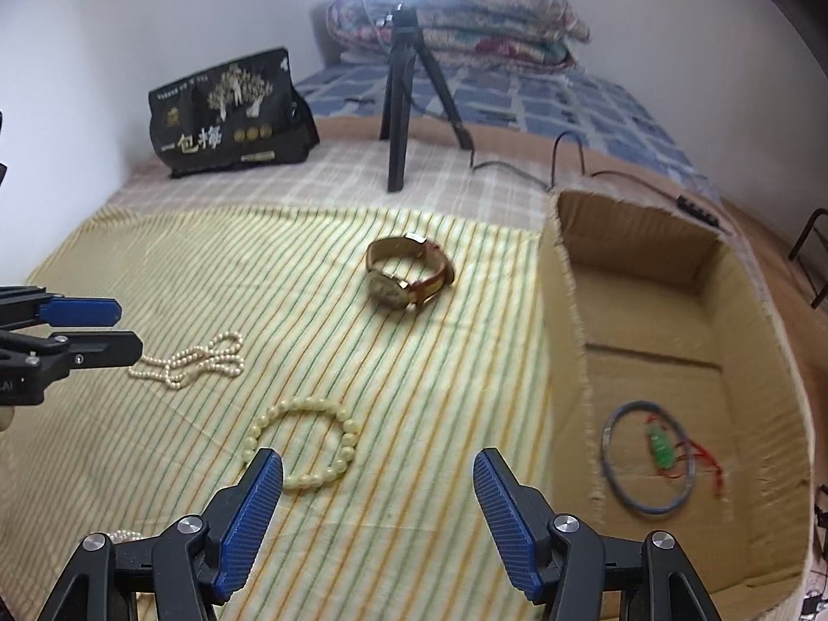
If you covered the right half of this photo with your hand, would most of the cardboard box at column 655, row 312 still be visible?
no
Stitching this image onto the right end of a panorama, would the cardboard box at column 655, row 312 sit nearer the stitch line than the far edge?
no
